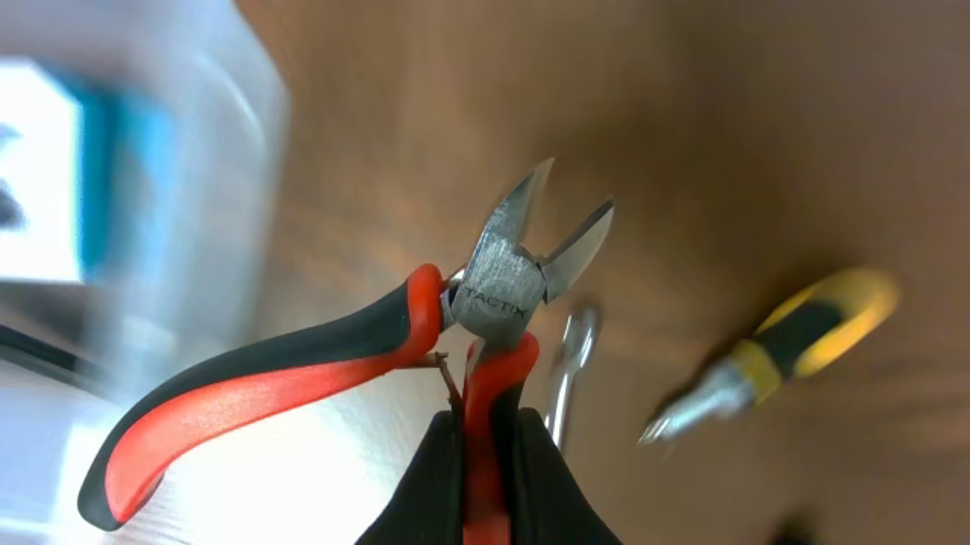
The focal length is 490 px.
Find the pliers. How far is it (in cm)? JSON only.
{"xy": [281, 371], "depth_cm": 8.1}
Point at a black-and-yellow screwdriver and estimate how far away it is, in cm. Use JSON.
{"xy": [834, 312], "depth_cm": 21.6}
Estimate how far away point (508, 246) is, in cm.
7.9
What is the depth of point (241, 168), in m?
0.228
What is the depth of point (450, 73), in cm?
23.4
